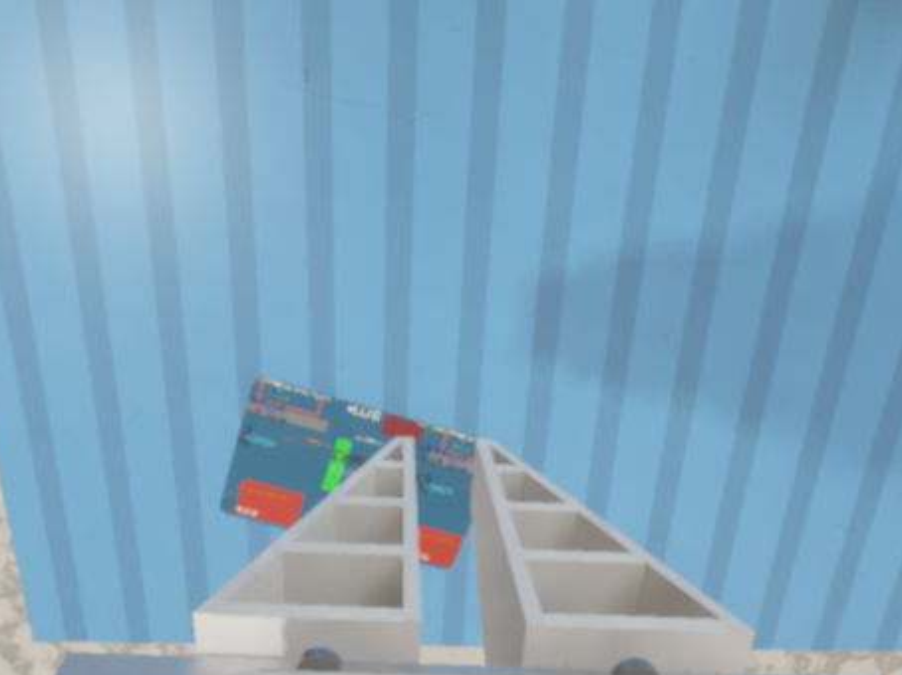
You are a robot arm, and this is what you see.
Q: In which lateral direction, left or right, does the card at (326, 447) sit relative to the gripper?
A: left
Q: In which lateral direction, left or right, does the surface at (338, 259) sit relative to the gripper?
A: left
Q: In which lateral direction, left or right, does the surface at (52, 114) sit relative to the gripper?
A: left
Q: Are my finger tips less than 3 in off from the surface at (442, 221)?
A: no
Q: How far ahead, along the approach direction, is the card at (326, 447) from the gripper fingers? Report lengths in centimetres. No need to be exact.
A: 9
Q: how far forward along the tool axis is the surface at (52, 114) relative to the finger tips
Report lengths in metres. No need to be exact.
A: 0.09
